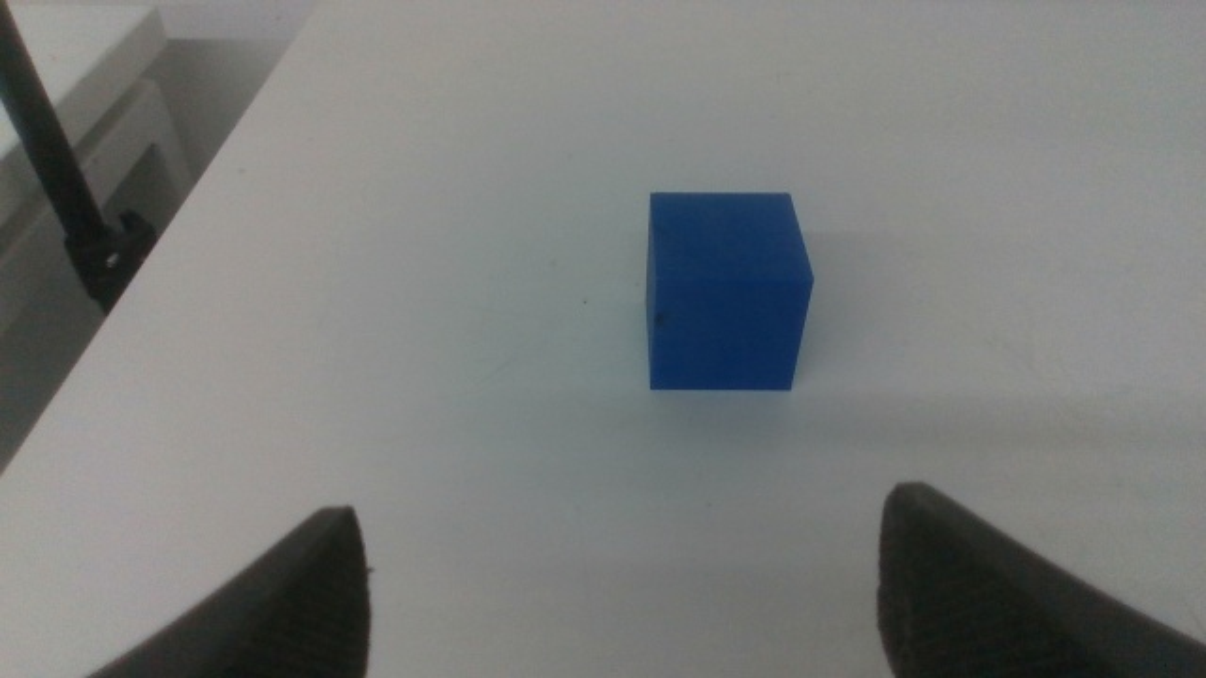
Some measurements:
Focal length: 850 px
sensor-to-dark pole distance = 42 centimetres
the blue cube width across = 5 centimetres
